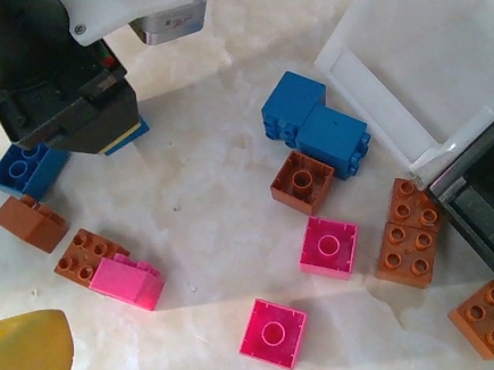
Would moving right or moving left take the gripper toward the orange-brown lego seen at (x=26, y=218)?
Left
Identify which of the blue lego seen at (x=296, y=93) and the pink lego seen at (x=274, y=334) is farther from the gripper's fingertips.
The blue lego
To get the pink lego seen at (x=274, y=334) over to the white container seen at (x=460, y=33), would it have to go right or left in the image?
Right
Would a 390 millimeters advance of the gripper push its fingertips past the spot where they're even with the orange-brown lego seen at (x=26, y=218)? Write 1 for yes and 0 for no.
1
